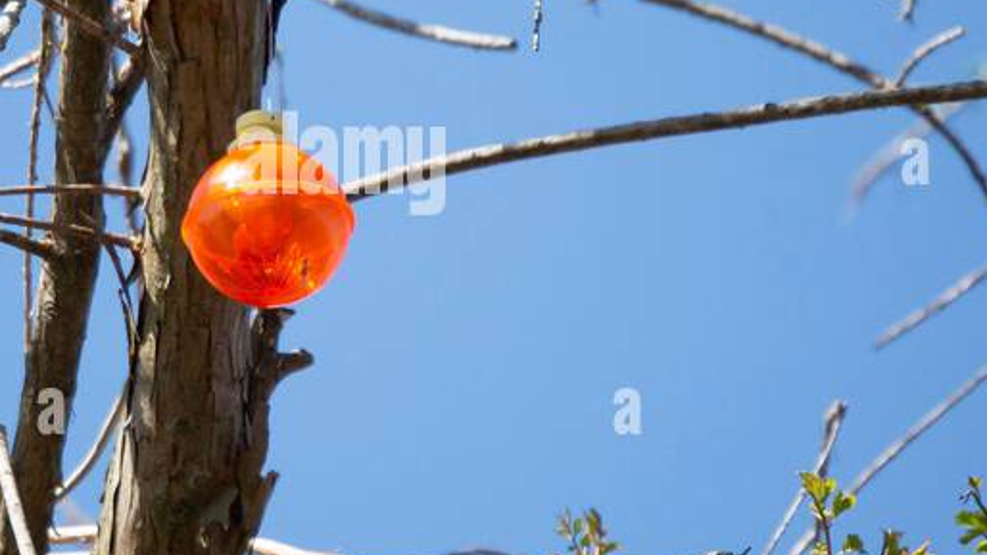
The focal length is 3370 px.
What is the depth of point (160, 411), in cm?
144.3
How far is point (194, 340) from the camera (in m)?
1.429
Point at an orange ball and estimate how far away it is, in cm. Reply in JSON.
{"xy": [265, 217], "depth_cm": 126.4}
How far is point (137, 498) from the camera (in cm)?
146.7
